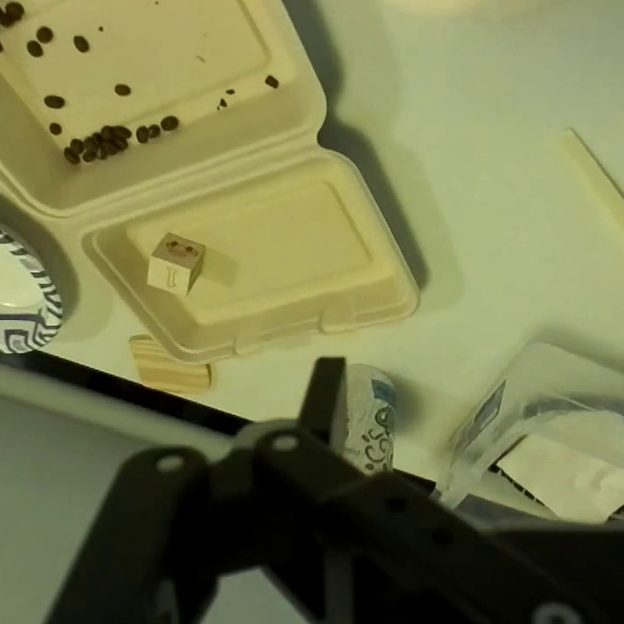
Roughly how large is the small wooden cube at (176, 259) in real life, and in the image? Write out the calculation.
Physical span ≈ 4.1 cm
Opposite edges: (165, 290), (184, 238)
Span in pixels = √((184 - 165)² + (290 - 238)²) = 55 px
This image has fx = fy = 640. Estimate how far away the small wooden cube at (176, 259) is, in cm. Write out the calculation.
Depth = focal length · physical span / span in pixels = 640 · 4.1 / 55 = 47.7 cm
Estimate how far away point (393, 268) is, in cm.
46.1
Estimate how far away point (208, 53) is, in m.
0.393
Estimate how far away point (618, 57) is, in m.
0.361
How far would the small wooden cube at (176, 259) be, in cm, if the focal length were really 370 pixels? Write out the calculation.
Depth = focal length · physical span / span in pixels = 370 · 4.1 / 55 = 27.6 cm
